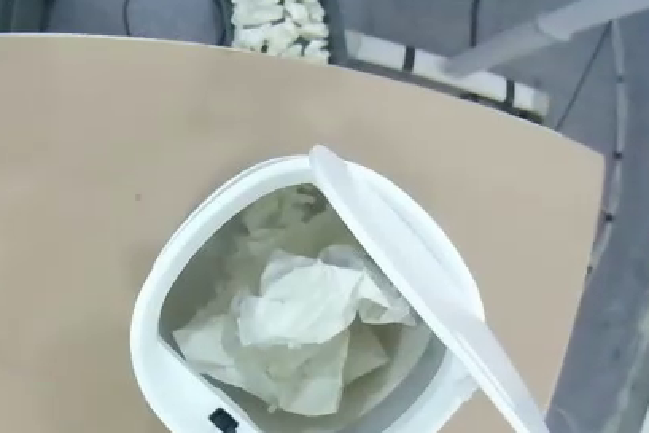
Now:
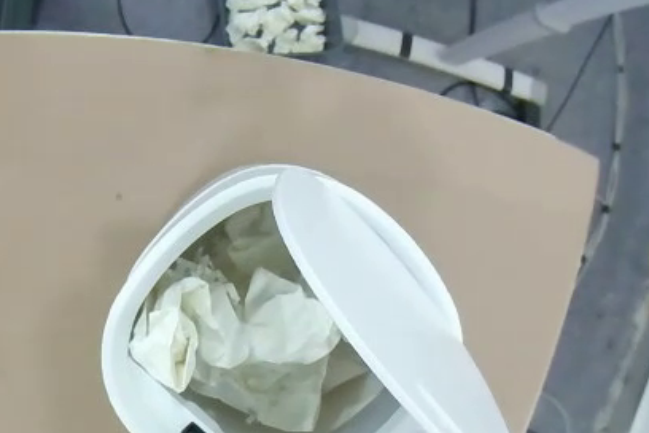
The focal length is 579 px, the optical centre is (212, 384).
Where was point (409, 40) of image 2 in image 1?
[412, 54]
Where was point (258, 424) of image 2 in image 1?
[281, 412]
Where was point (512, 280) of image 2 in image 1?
[525, 276]
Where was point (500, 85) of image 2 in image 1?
[502, 97]
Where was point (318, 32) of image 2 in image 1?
[323, 47]
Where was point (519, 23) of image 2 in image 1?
[520, 33]
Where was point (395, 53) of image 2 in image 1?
[398, 67]
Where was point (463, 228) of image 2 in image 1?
[475, 225]
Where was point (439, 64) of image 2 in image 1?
[442, 77]
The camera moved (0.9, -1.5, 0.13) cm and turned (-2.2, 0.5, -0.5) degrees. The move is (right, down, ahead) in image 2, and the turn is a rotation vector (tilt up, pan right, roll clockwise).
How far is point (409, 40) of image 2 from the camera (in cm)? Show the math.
In image 1: (412, 54)
Lens distortion: too large to triangulate
Depth ≈ 100.8 cm
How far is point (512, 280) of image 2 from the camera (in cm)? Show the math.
In image 1: (525, 276)
Lens distortion: too large to triangulate
Depth ≈ 33.6 cm
